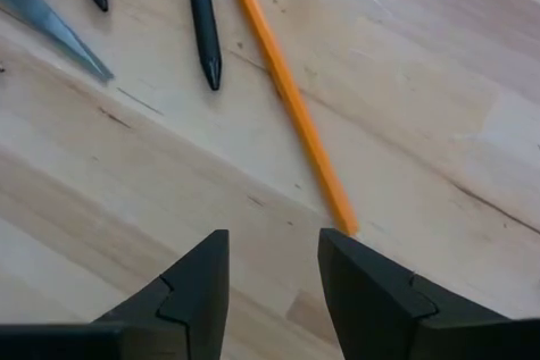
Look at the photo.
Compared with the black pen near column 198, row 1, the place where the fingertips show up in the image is lower.
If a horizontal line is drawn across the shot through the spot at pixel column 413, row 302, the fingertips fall above it.
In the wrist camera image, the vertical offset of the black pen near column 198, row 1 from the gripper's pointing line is 8 cm up.
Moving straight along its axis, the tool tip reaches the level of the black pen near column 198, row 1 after 9 cm.
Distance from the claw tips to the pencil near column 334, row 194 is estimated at 6 cm.
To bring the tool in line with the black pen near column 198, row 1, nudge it left.
